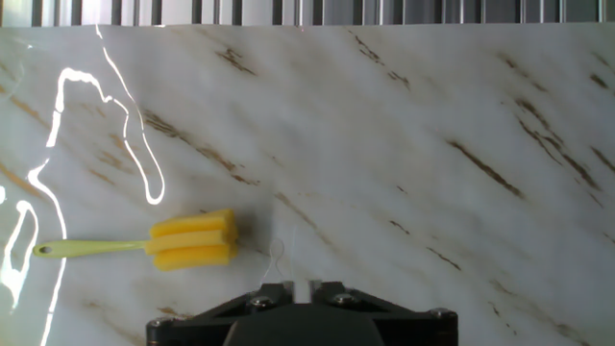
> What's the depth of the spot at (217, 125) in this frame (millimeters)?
425 millimeters
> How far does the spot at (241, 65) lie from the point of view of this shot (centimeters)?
42.6 centimeters
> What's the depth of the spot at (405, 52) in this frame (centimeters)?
42.6 centimeters
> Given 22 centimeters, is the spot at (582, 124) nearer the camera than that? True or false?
false
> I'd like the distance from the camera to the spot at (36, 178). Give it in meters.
0.424 meters
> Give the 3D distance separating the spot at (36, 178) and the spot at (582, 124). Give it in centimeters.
53.4 centimeters
